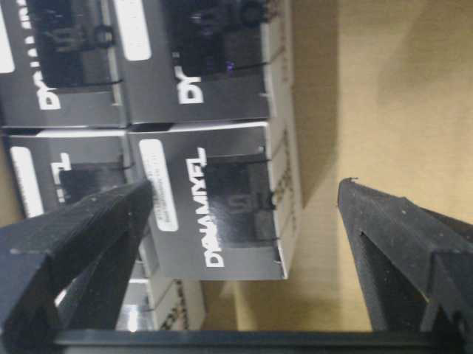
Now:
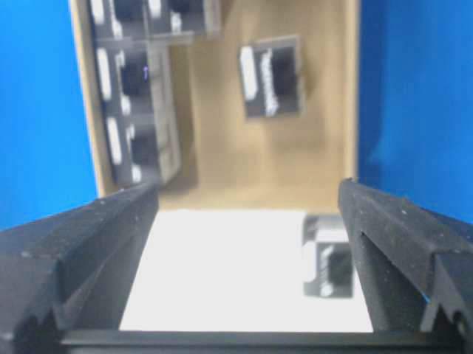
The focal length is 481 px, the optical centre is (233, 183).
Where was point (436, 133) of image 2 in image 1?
out of view
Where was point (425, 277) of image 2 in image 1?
on the gripper
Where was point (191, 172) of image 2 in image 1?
[224, 321]
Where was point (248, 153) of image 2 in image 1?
[337, 298]
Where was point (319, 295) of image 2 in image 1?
out of view
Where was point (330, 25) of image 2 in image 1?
out of view
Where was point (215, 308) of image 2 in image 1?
out of view
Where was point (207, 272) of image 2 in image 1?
out of view
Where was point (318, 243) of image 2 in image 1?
out of view
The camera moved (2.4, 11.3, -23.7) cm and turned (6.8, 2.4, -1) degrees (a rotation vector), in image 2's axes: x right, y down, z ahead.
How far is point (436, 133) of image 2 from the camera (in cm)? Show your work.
Match in image 1: out of view, so can't triangulate
Depth by eye ≈ 42.6 cm
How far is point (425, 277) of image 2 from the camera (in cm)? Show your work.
Match in image 1: it moves with the camera, so can't triangulate
Depth by eye ≈ 9.4 cm
